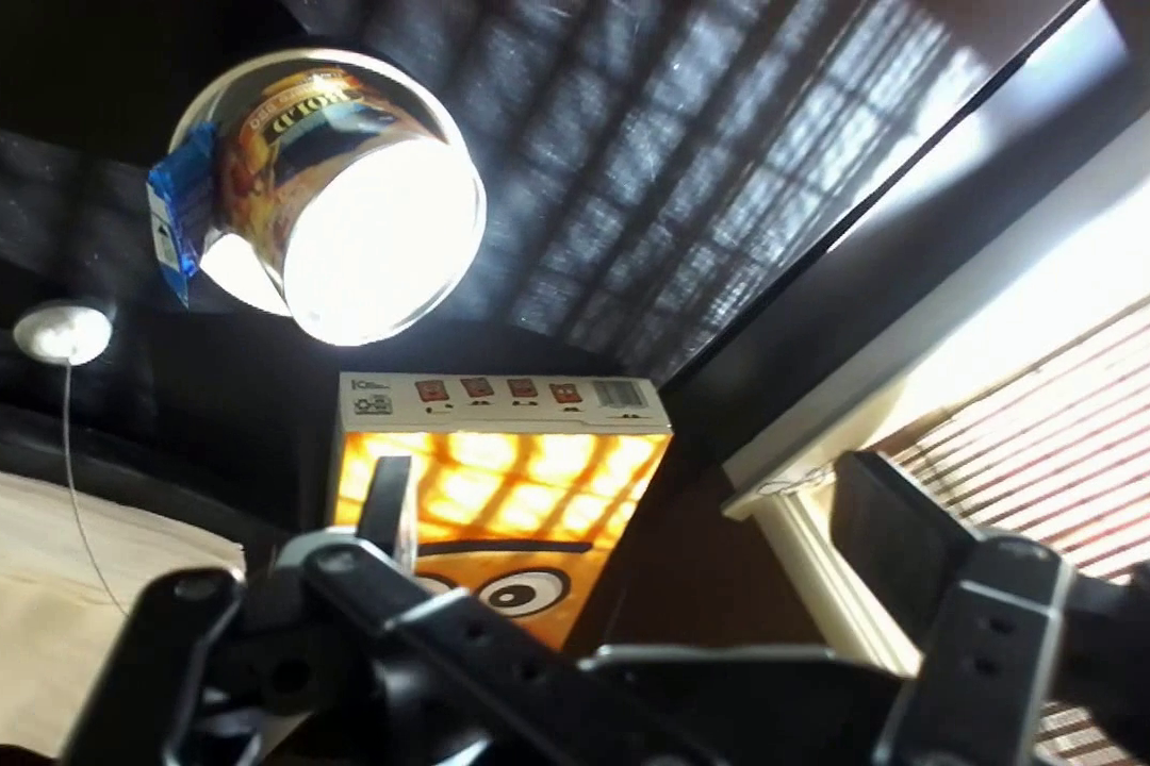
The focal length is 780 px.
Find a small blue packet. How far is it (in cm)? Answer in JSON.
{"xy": [182, 203], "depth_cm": 27.3}
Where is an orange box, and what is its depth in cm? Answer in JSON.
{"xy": [500, 480], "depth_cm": 46.0}
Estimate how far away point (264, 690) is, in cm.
11.2
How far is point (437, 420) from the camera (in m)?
0.430
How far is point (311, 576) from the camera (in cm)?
11.1
